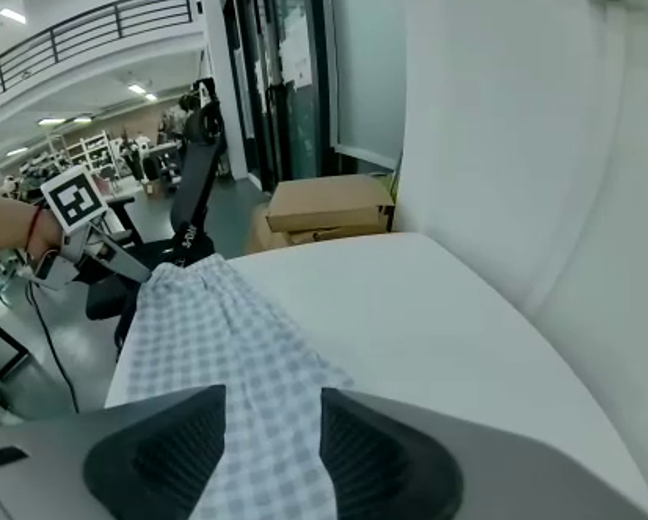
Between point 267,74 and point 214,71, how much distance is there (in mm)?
1705

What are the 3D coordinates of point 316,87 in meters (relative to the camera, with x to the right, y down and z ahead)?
(-0.009, -0.966, 1.189)

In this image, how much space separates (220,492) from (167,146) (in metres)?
4.272

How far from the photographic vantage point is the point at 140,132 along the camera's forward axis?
3.454 metres

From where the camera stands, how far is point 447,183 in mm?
456

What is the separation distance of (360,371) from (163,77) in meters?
5.526

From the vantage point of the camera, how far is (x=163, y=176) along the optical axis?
324.9 cm

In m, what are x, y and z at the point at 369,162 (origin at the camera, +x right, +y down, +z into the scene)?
(0.242, -0.497, 1.200)

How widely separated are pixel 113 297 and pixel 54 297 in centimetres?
172.1

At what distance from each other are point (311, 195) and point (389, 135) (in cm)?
65.3

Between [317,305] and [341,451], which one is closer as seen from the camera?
[341,451]

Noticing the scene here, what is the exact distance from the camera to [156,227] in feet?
7.772

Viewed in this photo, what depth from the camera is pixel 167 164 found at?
3229mm

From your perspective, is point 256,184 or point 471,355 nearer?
point 471,355

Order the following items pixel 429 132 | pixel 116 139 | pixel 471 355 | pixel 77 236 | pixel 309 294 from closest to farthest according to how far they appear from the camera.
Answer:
pixel 77 236, pixel 471 355, pixel 309 294, pixel 429 132, pixel 116 139

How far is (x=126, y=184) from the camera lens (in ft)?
11.286

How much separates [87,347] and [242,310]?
159.4 cm

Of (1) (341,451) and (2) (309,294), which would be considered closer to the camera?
(1) (341,451)

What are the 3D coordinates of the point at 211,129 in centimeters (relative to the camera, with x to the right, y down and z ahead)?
(-40.3, -50.0, 76.7)

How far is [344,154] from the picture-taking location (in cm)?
137.7

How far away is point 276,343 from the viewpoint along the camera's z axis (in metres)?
0.280

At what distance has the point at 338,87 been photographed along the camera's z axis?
1.189 m

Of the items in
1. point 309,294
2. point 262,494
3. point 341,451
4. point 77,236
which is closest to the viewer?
point 341,451
